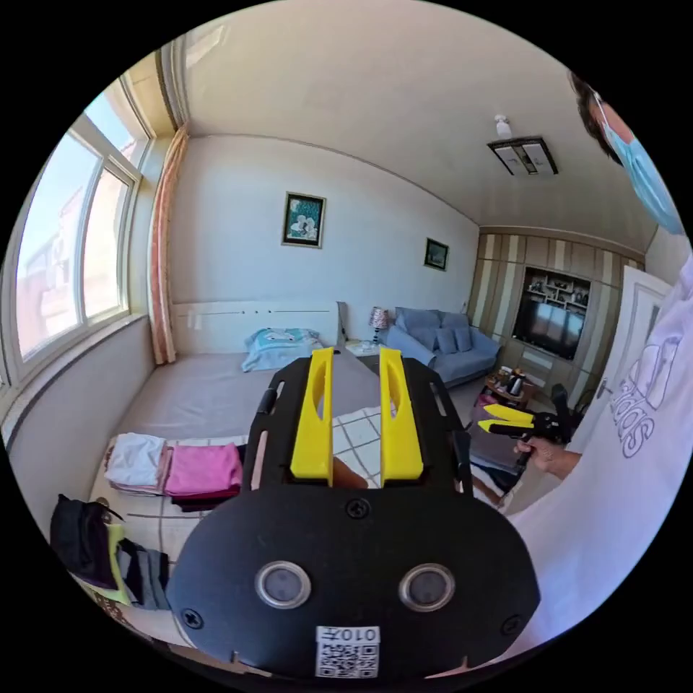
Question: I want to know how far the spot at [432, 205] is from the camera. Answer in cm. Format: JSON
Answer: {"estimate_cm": 380.0}

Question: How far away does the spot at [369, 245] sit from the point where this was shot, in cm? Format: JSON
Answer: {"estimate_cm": 355.2}

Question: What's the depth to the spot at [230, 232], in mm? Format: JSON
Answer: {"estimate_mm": 2444}

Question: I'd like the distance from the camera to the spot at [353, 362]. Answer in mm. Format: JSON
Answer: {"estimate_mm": 3194}

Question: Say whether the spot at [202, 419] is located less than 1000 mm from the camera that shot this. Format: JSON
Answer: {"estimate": false}

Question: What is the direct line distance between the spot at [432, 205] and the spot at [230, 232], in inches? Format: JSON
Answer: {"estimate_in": 170.6}

